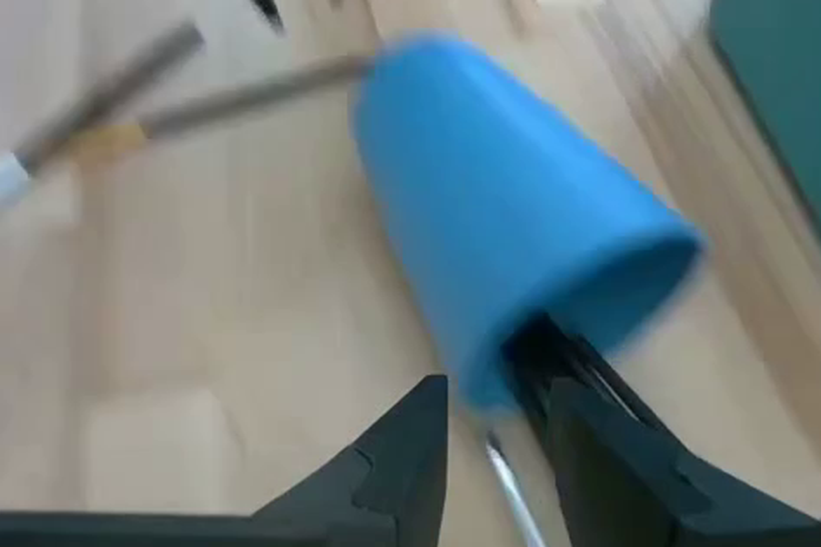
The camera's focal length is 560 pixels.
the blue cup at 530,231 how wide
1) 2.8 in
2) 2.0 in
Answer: 1
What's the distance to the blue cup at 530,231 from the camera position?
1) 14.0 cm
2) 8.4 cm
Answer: 1
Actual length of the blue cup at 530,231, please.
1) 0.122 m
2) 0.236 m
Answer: 1
